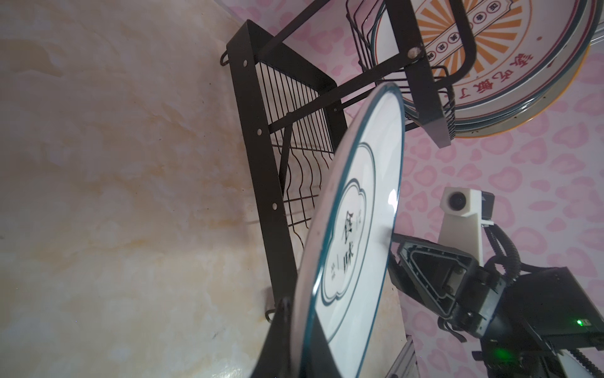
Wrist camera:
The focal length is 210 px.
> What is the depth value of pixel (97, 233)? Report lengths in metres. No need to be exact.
0.19 m
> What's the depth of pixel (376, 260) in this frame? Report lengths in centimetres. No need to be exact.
21 cm
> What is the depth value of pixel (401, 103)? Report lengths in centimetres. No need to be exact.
15 cm
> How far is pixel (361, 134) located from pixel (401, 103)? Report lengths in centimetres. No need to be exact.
9 cm
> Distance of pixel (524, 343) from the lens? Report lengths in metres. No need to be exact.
0.23 m
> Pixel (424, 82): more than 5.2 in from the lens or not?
yes
